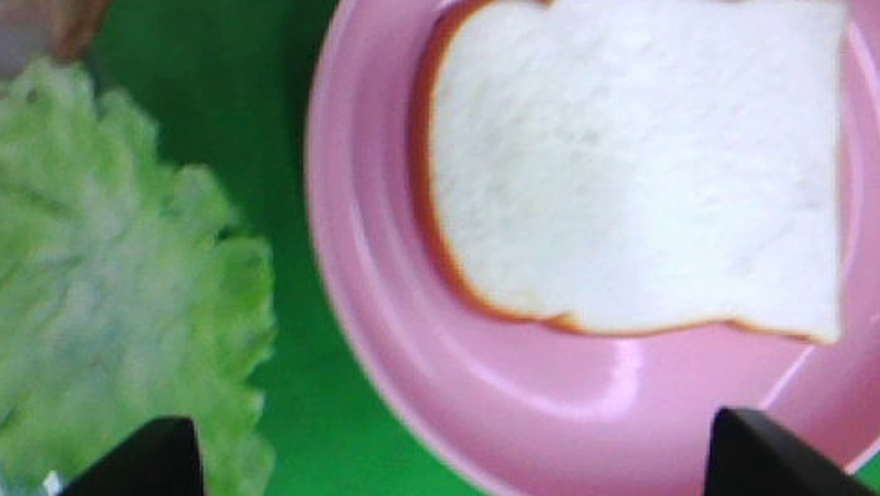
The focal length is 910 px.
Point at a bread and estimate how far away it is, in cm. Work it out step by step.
Position in the image: (625, 147)
Opposite edges: (413, 154), (836, 168)
Size in the image = √((836 − 413)² + (168 − 154)²) = 423 px
True size ≈ 12.4 cm
Depth = focal length × true size ÷ size in the image = 910 × 12.4 ÷ 423 = 26.7 cm
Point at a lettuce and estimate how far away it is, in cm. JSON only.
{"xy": [78, 282], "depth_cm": 21.6}
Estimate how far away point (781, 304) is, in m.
0.27
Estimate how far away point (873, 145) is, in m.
0.30
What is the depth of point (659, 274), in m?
0.26
